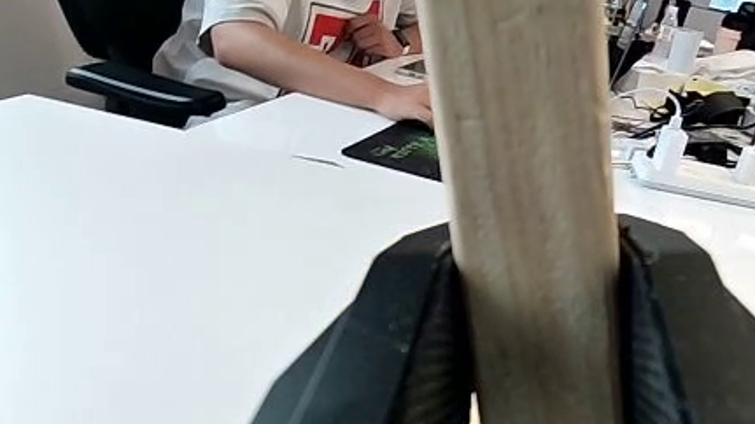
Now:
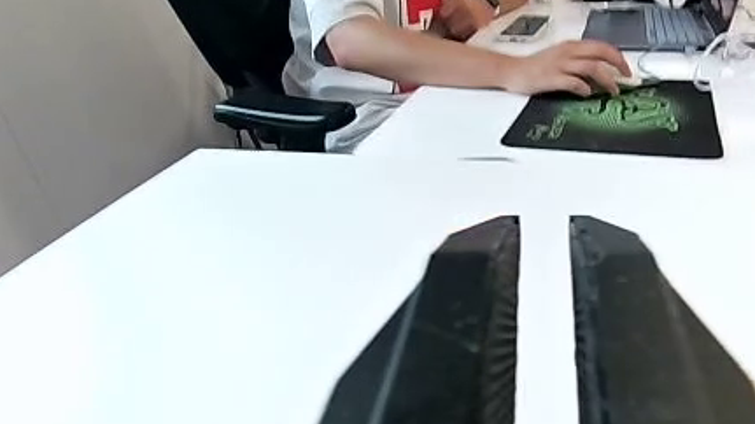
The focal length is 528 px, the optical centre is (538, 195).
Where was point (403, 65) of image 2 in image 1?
[280, 71]
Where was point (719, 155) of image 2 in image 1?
hidden
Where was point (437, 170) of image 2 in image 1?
[260, 161]
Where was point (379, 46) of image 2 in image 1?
[260, 50]
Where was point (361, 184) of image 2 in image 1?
[175, 157]
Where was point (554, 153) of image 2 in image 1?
[385, 169]
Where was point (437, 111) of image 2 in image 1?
[292, 114]
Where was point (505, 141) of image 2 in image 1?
[346, 151]
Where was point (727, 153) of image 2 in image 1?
hidden
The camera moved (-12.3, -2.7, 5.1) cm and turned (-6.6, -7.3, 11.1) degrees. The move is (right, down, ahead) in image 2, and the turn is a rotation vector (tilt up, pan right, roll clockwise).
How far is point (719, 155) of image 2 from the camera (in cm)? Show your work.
Same point in image 1: hidden, so can't triangulate
Depth by eye ≈ 55.0 cm
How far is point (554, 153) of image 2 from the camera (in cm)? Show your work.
Same point in image 1: (385, 169)
Lens distortion: small
Corrected for the turn = (385, 169) rotated by (6.6, 7.3, -11.1) degrees = (446, 132)
Disparity in x = 446 - 554 = -108 px
Pixels from centre = 446 - 538 = -92 px
Depth = (focal length · move right - pixels from centre · move ahead) / disparity = (528 · (-12.3) - (-92) · 5.1) / (-108) = (-6494.4 - (-469.2)) / (-108) = -6025.2 / (-108) = 55.8 cm
